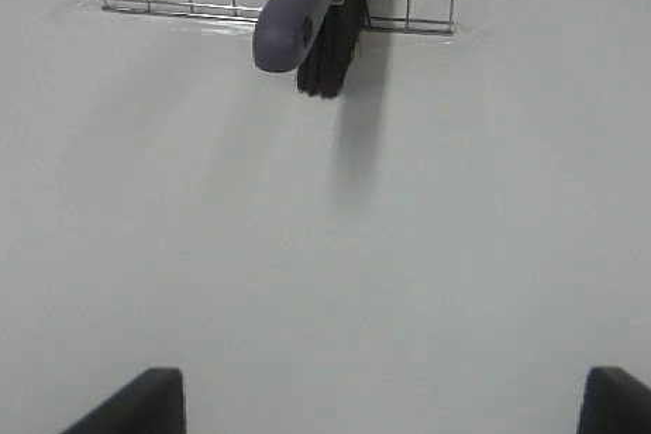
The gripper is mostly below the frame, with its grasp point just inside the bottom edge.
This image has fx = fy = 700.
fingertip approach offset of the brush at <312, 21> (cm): 30.1
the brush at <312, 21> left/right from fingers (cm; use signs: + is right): -3.2
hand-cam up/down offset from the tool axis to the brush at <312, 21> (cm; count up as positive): 4.4
